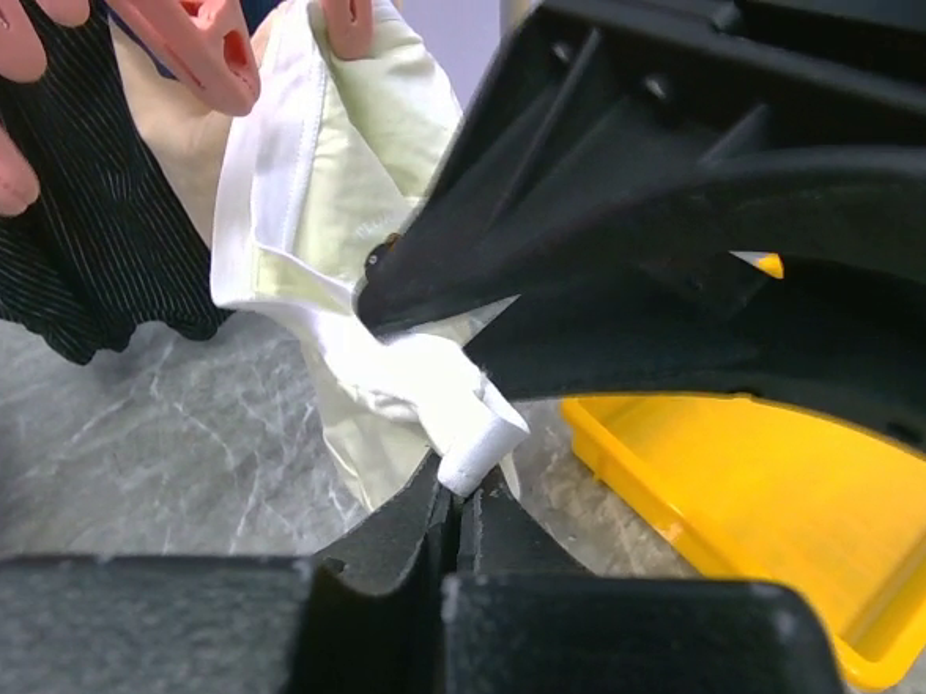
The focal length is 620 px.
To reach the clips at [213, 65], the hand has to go left.
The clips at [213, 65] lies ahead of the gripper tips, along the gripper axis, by 0.070 meters.
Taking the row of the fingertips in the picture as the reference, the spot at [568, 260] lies above it.
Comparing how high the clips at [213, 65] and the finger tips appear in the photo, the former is higher.
